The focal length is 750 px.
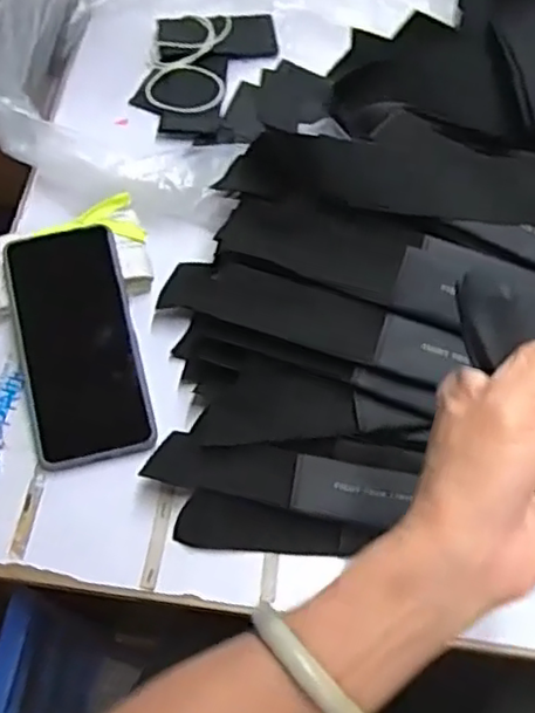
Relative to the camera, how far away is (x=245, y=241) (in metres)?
0.489

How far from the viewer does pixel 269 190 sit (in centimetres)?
50.2

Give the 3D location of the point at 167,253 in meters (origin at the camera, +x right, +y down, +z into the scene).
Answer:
(-0.075, -0.077, 0.566)

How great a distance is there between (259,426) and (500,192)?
0.690ft

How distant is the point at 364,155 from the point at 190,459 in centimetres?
22.9

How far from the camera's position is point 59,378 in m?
0.500

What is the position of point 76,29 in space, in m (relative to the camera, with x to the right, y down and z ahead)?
(-0.171, -0.289, 0.678)

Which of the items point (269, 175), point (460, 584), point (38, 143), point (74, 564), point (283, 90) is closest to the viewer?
point (460, 584)

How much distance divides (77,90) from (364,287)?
0.345 m

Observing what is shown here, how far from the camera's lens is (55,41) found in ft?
2.107

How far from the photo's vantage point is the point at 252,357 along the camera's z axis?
476 millimetres

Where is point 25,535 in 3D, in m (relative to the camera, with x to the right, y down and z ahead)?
(-0.154, 0.114, 0.465)

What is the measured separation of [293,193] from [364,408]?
0.487 ft

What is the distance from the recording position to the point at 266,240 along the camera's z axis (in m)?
0.487

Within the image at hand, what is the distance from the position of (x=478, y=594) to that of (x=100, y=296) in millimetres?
335

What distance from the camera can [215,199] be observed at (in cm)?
57.2

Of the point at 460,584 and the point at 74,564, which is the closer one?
the point at 460,584

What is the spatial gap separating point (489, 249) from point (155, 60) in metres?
0.363

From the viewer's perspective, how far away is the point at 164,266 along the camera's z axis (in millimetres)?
557

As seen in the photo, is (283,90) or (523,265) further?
(283,90)

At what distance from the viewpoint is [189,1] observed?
2.237ft

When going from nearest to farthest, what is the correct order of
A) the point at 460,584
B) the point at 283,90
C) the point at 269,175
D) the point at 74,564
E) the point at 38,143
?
the point at 460,584
the point at 74,564
the point at 269,175
the point at 38,143
the point at 283,90
